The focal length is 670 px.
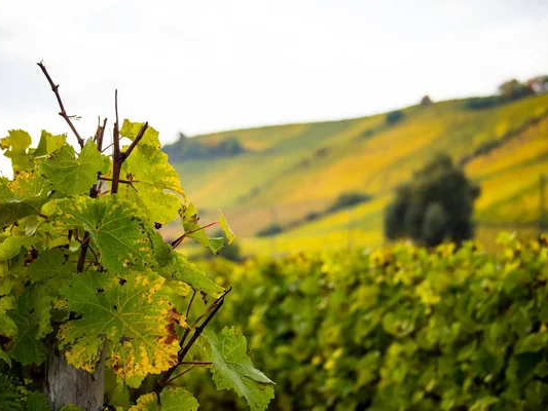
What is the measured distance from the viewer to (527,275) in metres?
3.73

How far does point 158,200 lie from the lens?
123 centimetres

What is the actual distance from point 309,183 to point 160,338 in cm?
7047

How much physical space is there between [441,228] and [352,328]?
40.9 meters

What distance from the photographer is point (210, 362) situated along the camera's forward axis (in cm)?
128

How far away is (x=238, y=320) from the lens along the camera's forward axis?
6.42 m

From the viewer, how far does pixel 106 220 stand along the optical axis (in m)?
1.05

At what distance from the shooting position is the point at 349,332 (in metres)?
4.92

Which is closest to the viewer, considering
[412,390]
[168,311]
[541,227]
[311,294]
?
[168,311]

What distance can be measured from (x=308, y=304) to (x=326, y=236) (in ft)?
142

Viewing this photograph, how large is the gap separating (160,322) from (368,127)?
7561cm

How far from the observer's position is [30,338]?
1.18 m

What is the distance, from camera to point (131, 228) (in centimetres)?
105

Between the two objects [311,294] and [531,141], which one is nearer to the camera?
[311,294]

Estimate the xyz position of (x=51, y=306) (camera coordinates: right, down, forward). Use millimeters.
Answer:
(-396, 180, 1191)

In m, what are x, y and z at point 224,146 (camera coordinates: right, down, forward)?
(-5.55, -6.65, 75.54)

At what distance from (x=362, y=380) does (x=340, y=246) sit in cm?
174

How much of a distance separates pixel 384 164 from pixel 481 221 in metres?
19.3

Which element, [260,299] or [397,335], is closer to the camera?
[397,335]

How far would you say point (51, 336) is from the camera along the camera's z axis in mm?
1212

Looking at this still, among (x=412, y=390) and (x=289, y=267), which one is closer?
(x=412, y=390)

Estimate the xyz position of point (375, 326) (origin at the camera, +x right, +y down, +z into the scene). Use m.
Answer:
(0.71, 0.85, 4.73)

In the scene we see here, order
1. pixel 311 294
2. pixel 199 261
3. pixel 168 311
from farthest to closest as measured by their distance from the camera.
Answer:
1. pixel 199 261
2. pixel 311 294
3. pixel 168 311
